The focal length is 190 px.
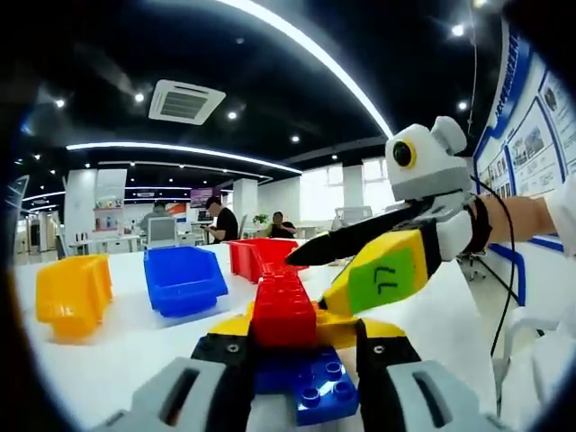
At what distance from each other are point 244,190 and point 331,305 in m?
6.21

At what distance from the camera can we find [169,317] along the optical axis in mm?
193

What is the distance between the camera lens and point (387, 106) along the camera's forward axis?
2.37m

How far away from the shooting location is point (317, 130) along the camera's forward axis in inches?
136.05

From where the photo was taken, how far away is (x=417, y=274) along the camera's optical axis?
2.77 inches

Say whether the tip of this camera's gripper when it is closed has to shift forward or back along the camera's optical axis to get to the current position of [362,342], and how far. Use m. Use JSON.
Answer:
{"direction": "back", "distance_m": 0.044}

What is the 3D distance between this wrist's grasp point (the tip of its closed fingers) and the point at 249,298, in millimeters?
192

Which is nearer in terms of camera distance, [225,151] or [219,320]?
[219,320]

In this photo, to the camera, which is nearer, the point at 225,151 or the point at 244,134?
the point at 244,134

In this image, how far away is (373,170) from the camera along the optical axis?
4523 millimetres

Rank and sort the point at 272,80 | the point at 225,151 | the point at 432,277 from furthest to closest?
the point at 225,151 > the point at 272,80 > the point at 432,277

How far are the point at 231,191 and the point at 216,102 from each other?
14.483 ft

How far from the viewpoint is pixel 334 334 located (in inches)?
3.76

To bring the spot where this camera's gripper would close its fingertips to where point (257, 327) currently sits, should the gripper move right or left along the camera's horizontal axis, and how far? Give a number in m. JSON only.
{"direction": "left", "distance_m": 0.019}

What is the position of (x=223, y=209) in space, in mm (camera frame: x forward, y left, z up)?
(2403, 1041, 306)

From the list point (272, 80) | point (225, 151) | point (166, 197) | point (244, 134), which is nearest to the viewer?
point (272, 80)

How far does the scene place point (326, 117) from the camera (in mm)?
2979

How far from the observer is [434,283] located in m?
0.30

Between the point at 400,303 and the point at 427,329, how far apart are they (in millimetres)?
81

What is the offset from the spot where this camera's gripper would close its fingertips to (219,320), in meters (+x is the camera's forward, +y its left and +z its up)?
(0.084, 0.102, -0.063)

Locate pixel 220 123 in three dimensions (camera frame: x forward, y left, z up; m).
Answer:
(2.783, 1.432, 1.936)

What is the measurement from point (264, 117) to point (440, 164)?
3429mm

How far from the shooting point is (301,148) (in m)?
4.38

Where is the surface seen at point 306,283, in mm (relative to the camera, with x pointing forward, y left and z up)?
(362, -11, -101)

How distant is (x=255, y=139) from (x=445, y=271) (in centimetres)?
408.0

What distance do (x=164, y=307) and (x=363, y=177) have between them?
510.6 cm

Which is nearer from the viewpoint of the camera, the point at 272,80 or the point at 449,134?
the point at 449,134
